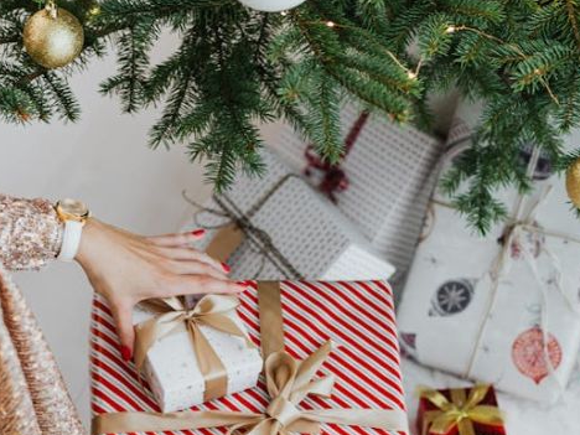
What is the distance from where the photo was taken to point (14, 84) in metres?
1.30

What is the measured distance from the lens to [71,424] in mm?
1197

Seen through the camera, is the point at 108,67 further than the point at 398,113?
Yes

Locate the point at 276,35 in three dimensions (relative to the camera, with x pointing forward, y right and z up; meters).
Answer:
(1.31, -0.02, 0.22)

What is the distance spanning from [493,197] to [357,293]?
35cm

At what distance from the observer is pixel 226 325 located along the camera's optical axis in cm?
122

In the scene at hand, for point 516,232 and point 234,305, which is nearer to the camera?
point 234,305

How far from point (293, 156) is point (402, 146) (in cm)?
17

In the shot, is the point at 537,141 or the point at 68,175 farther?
the point at 68,175

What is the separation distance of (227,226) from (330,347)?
46cm

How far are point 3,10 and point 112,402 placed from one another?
53cm

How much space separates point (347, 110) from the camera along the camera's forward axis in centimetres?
174

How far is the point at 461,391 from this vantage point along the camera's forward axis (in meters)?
1.52

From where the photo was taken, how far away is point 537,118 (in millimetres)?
1297

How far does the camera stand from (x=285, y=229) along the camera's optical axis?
1642 mm

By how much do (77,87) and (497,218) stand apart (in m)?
0.93

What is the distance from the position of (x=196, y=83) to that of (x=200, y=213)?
0.42 m

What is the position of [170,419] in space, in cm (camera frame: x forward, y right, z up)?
(119, -13, -23)

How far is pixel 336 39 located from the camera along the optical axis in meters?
1.18

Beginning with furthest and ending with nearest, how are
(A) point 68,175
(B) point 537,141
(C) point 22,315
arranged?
(A) point 68,175 > (B) point 537,141 > (C) point 22,315

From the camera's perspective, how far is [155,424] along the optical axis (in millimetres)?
1189

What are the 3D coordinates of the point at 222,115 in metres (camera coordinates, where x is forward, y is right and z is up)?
(1.28, -0.08, 0.12)

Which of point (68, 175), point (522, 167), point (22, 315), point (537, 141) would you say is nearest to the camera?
point (22, 315)
